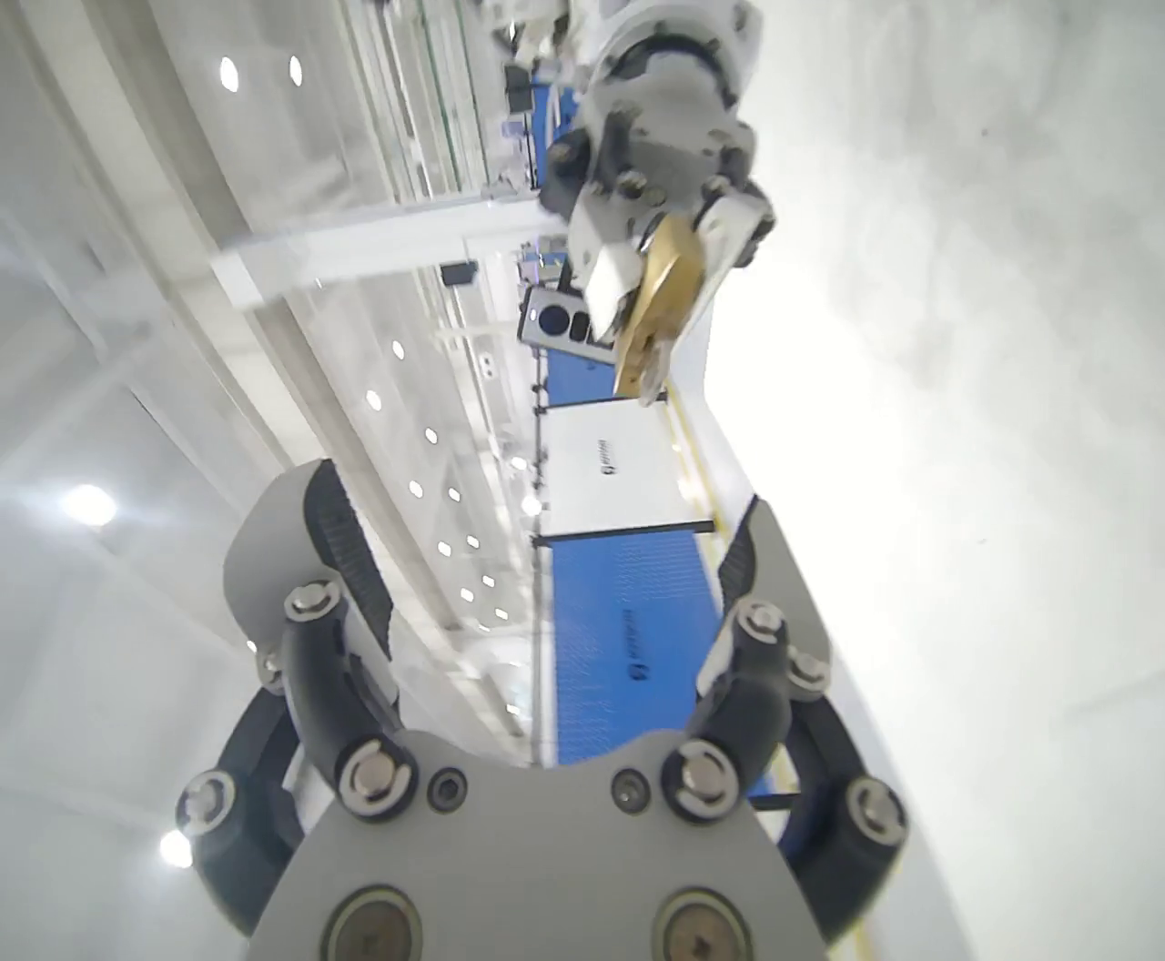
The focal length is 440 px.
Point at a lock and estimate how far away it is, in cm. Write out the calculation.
Pixel: (657, 318)
Endpoints: (634, 301), (688, 320)
Size in the image = sqrt((688 - 634)^2 + (320 - 301)^2) = 57 px
Physical size ≈ 1.6 cm
Depth = focal length * physical size / size in the image = 440 * 1.6 / 57 = 12.4 cm
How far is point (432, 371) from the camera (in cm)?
550.3
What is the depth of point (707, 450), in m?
2.749
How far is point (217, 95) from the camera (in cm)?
311.5
